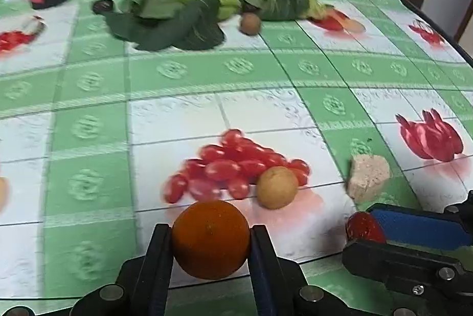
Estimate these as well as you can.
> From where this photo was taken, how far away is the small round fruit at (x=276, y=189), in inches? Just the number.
6.7
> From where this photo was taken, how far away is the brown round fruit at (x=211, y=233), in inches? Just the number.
4.3
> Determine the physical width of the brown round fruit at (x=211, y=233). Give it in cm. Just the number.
2.8
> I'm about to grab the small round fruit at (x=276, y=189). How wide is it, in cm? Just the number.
2.4
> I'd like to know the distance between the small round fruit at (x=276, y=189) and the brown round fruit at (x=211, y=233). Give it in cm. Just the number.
7.1
